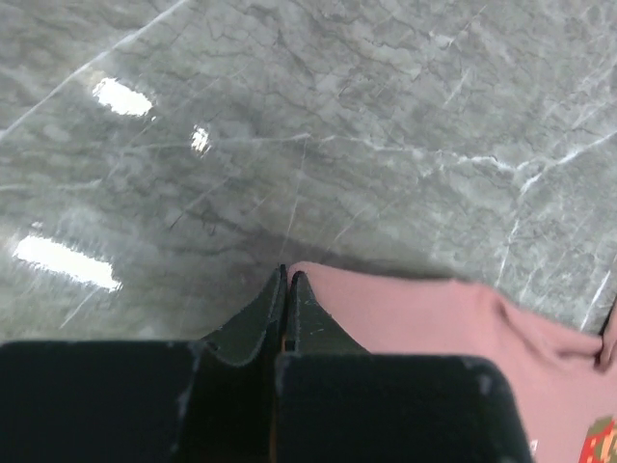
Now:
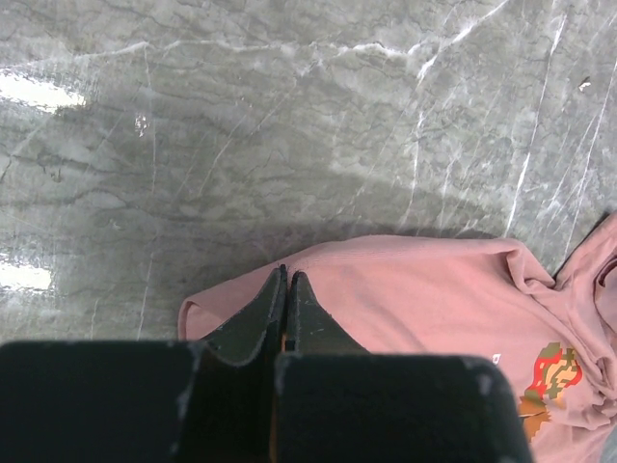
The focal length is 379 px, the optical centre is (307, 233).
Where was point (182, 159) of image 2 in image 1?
[310, 233]
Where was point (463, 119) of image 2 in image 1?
[553, 231]
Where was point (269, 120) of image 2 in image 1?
[388, 210]
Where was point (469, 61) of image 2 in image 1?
[569, 181]
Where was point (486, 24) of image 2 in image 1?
[591, 151]
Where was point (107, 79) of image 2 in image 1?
[271, 159]
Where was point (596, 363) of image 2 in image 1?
out of view
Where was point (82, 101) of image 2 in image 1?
[247, 174]
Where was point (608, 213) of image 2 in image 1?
out of view
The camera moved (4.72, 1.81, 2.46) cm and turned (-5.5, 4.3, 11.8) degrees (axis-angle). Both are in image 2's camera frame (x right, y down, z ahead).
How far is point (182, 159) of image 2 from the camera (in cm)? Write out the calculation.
In image 1: (310, 233)
Lens distortion: small
Corrected for the turn = (310, 233) rotated by (5.5, -4.3, -11.8) degrees = (278, 199)
Parallax in x = 278 - 182 = 96 px
Pixels from centre = 278 - 307 = -29 px
Depth = (focal length · move right - pixels from centre · move ahead) / parallax = (379 · 4.72 - (-29) · 2.46) / 96 = (1788.88 - (-71.34)) / 96 = 1860.22 / 96 = 19.4 cm
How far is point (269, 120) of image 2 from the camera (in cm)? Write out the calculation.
In image 1: (388, 210)
Lens distortion: small
Corrected for the turn = (388, 210) rotated by (5.5, -4.3, -11.8) degrees = (350, 161)
Parallax in x = 350 - 269 = 81 px
Pixels from centre = 350 - 307 = 43 px
Depth = (focal length · move right - pixels from centre · move ahead) / parallax = (379 · 4.72 - 43 · 2.46) / 81 = (1788.88 - 105.78) / 81 = 1683.1 / 81 = 20.8 cm
